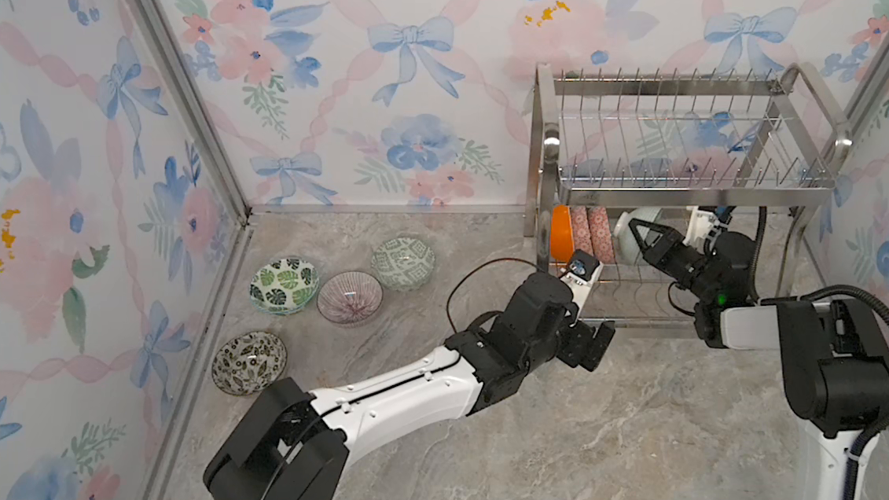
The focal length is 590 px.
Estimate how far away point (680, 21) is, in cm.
96.3
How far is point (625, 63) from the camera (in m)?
1.02
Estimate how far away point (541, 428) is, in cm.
93.1
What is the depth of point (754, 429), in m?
0.93
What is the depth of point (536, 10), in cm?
94.9
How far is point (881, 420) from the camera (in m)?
0.59
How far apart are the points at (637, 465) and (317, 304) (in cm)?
58.4
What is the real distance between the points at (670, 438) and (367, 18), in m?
0.83
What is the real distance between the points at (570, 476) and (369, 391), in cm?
47.3
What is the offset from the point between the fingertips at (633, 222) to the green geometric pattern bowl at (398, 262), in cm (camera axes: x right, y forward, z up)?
-41.9, 11.0, -6.9
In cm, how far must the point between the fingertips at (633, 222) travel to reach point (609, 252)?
7.0
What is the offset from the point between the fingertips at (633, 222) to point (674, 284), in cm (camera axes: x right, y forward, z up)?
5.0, -6.5, -10.5
